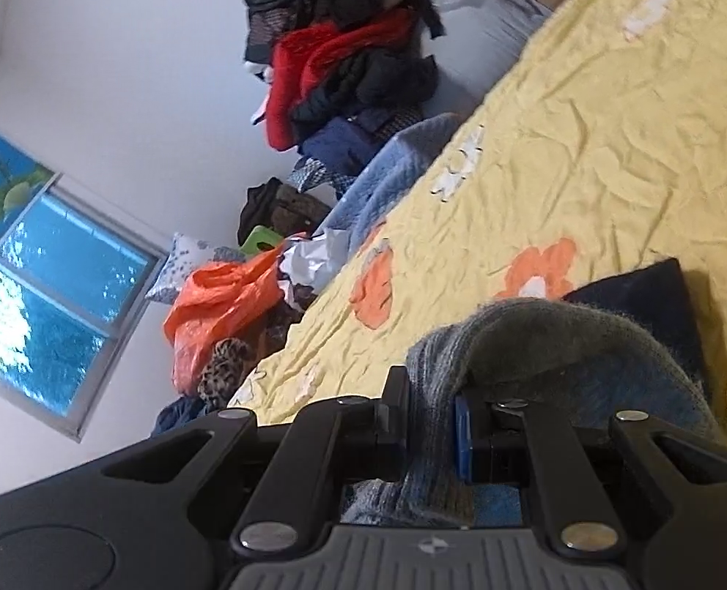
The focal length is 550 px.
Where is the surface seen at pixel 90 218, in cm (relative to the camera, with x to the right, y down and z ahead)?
(-148.6, -37.9, 266.8)

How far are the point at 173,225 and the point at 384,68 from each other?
170.7cm

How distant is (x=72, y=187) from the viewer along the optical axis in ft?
8.718

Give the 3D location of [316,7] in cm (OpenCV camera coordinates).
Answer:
(-18.8, -100.8, 173.9)

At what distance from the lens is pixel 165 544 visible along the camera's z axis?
56 millimetres

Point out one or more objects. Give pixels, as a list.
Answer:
- window (34, 302)

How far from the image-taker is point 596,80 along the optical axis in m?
0.415

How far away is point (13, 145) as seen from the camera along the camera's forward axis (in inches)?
99.33

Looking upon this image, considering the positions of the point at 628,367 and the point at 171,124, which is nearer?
the point at 628,367

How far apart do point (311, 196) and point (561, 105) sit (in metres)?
2.600

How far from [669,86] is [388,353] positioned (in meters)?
0.363

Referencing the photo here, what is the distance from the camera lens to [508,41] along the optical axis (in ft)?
5.190

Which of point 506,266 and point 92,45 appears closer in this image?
point 506,266

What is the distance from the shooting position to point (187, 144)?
285.2cm

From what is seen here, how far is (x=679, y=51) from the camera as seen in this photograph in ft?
1.045

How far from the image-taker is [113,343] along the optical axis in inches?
95.55

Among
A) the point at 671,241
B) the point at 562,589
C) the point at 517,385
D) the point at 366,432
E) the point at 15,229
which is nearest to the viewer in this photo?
the point at 562,589

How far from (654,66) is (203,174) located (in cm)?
293.4
